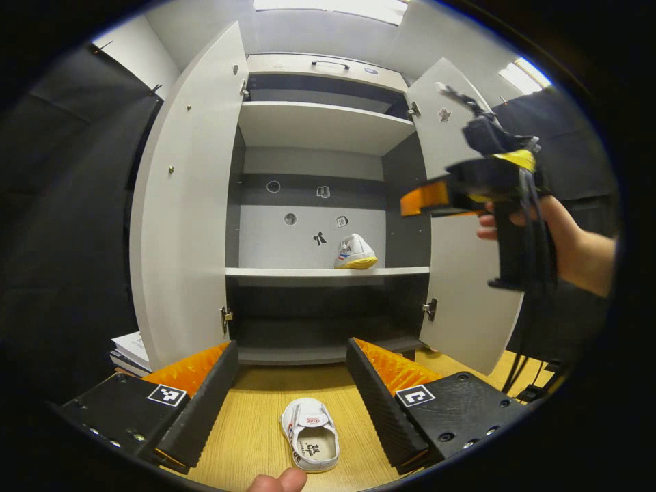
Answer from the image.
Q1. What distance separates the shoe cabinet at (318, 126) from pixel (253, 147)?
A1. 24.6 cm

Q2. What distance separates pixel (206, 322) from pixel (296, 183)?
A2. 53.8 cm

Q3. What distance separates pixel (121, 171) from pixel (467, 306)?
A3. 118.4 cm

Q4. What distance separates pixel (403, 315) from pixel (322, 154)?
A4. 61.4 cm

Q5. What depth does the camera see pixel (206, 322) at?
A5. 25.5 cm

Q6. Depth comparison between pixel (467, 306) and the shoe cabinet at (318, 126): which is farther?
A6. the shoe cabinet at (318, 126)

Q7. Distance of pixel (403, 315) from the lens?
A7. 54.6 cm

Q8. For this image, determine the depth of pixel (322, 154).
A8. 67.4 cm

